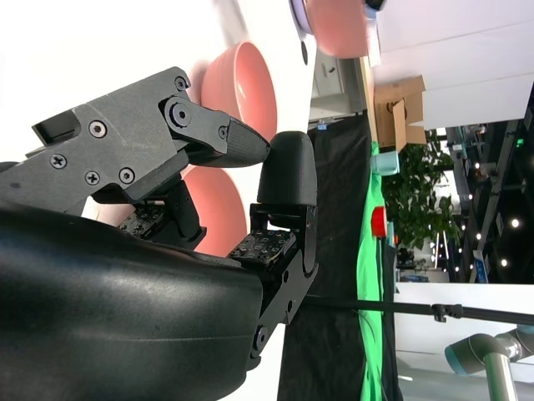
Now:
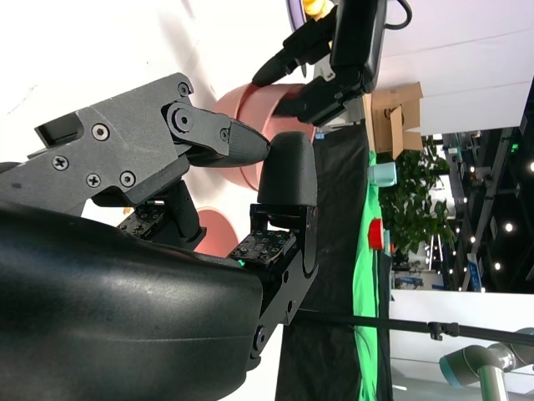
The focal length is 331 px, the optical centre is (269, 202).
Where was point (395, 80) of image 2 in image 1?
[397, 74]
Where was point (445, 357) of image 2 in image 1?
[450, 346]
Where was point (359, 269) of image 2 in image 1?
[362, 255]
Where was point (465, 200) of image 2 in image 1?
[470, 196]
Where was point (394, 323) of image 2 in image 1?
[398, 306]
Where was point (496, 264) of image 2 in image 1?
[503, 260]
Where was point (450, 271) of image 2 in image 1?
[457, 268]
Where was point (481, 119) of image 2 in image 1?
[485, 111]
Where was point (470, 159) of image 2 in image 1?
[474, 155]
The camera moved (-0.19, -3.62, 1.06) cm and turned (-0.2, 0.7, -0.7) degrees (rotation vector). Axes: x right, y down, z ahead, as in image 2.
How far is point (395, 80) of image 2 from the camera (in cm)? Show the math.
Same point in image 1: (397, 74)
Lens distortion: small
Without the rotation = (397, 74) rotated by (0.2, -0.7, 0.7) degrees = (394, 75)
Parallax in y = 75 - 80 = -5 px, too small to triangulate
Depth ≈ 209.3 cm
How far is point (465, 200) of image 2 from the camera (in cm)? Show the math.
Same point in image 1: (470, 196)
Lens distortion: small
Without the rotation = (470, 196) rotated by (0.2, -0.7, 0.7) degrees = (465, 197)
Parallax in y = 197 - 200 = -3 px, too small to triangulate
Depth ≈ 462.2 cm
